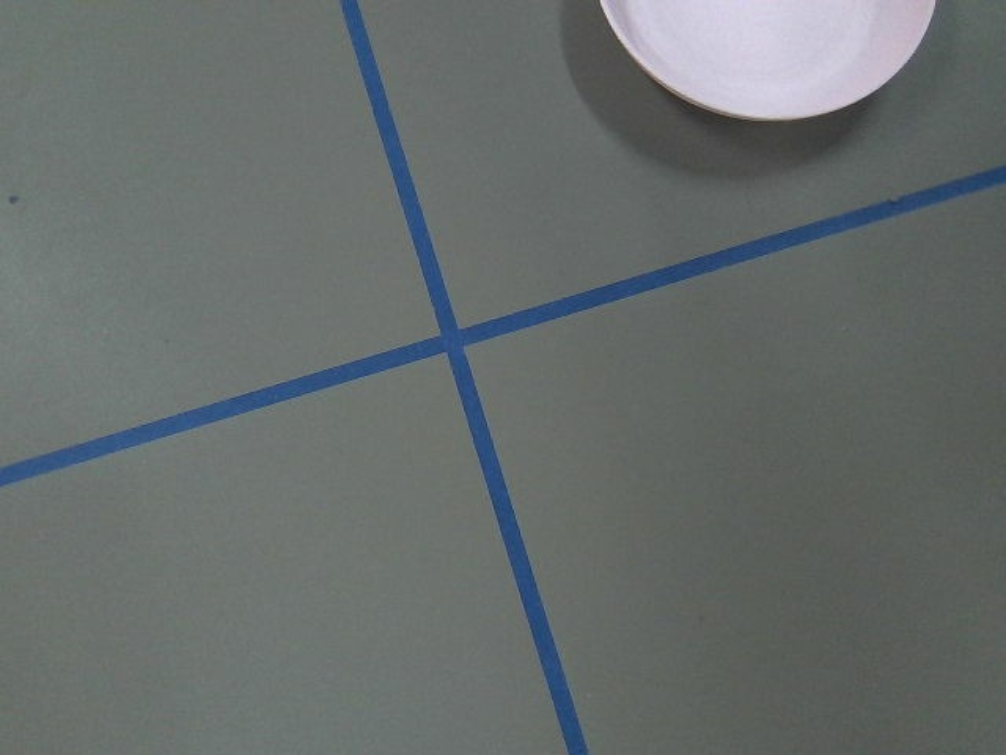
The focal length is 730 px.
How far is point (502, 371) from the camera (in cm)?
41.1
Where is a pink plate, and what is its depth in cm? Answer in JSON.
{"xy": [745, 58], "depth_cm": 43.1}
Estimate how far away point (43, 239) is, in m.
0.417
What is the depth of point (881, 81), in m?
0.405
